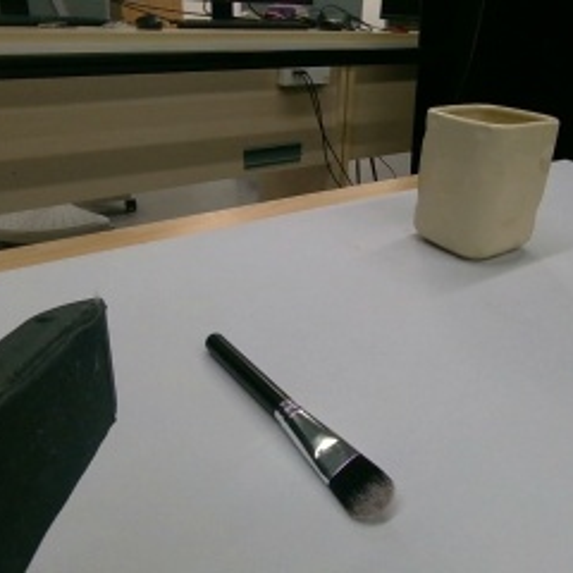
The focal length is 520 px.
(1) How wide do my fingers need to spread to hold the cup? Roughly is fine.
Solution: Around 10 centimeters across.
